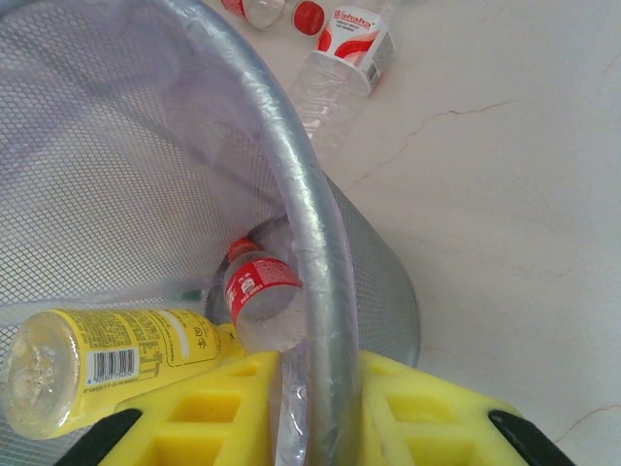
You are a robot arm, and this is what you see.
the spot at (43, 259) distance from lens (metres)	0.23
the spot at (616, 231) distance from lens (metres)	0.28
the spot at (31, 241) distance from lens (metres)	0.23
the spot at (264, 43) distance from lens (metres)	0.45
